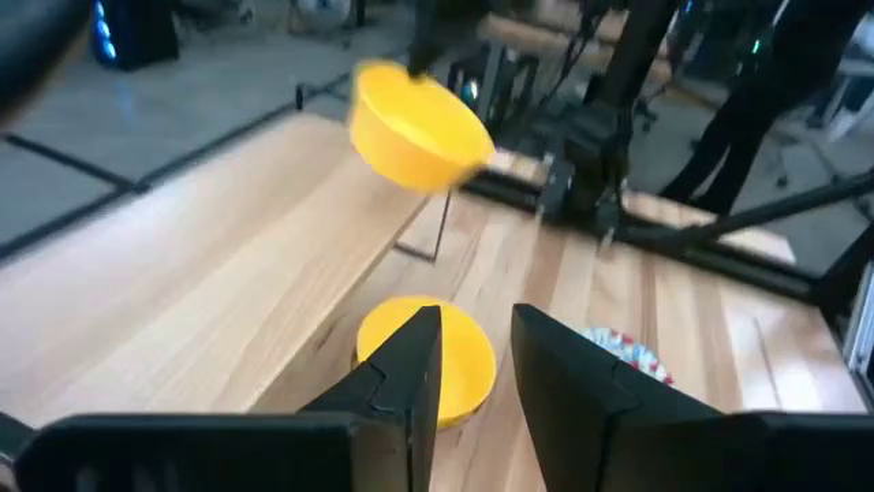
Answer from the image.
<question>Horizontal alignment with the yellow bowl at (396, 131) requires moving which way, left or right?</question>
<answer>Pretty sure it's left.</answer>
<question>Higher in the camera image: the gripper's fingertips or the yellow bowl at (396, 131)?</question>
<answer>The yellow bowl at (396, 131) is higher in the camera image.</answer>
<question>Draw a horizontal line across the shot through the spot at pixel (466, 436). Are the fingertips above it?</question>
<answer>Yes.</answer>
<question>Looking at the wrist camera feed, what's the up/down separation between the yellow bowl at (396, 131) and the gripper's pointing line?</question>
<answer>Around 1.1 inches up, I think.</answer>
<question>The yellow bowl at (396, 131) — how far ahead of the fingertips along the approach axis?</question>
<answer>9.1 inches along the approach axis.</answer>
